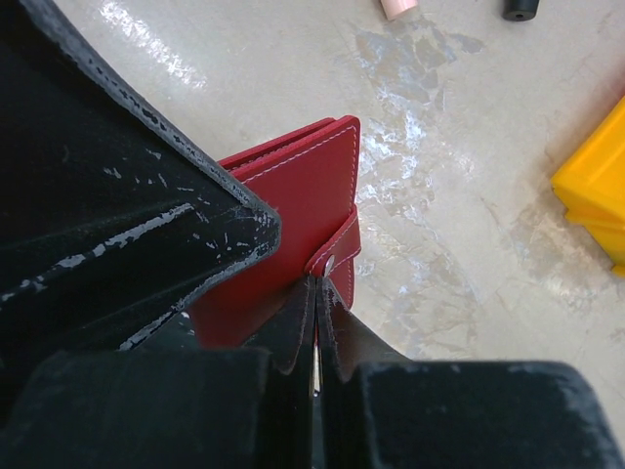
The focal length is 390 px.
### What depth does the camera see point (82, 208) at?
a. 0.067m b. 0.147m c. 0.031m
a

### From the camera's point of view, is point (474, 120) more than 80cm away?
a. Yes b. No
b

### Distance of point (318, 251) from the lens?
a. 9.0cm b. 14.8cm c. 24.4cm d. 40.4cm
b

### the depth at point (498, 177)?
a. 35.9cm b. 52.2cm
a

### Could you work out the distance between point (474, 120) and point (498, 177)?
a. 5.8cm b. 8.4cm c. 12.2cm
a

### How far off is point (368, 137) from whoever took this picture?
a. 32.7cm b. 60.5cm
a

